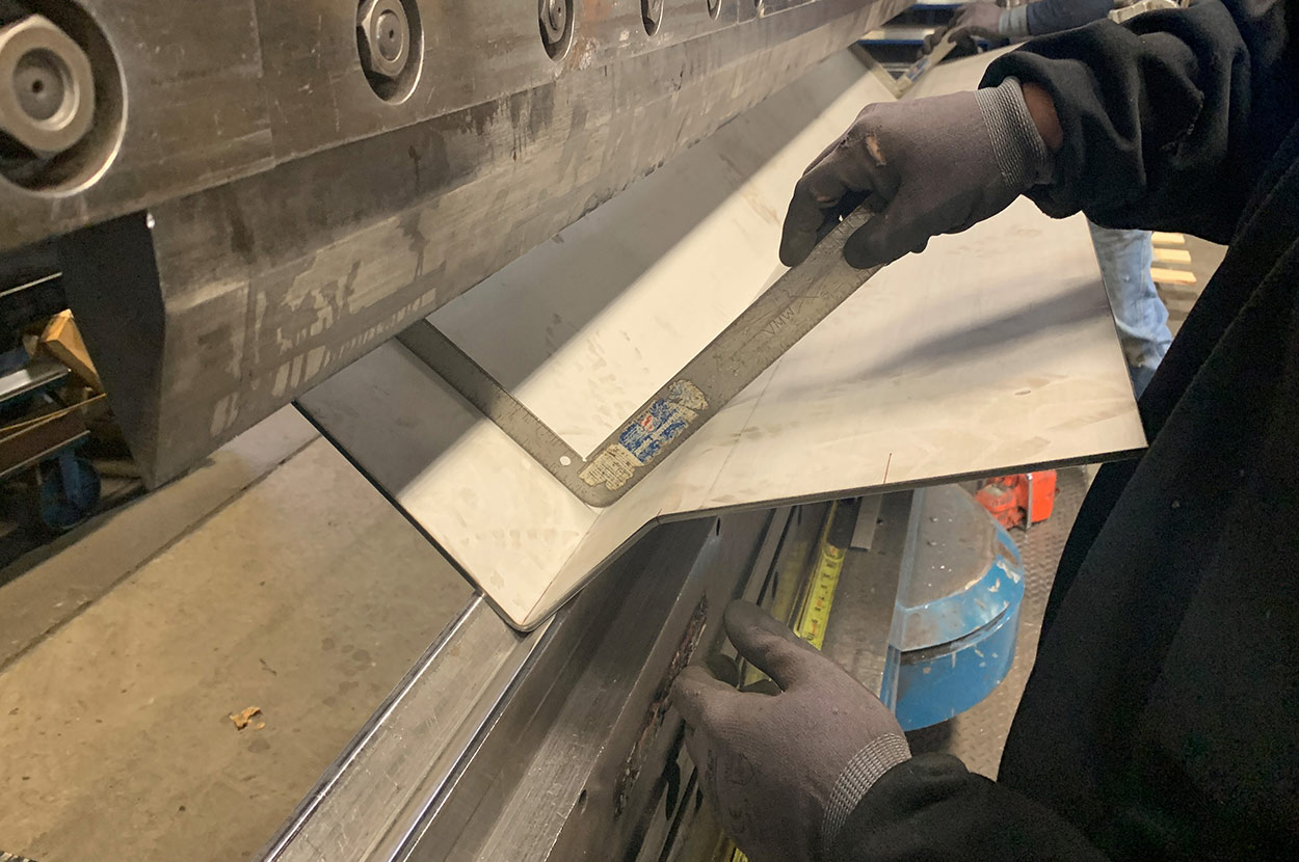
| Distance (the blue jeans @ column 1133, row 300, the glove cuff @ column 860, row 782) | 48.5 inches |
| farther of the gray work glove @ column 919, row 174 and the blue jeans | The blue jeans |
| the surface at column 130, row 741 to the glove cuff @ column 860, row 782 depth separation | 19.9 inches |
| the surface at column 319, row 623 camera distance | 46.8 inches |
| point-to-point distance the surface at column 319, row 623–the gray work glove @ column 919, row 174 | 37.7 inches |
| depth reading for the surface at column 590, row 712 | 21.2 inches |
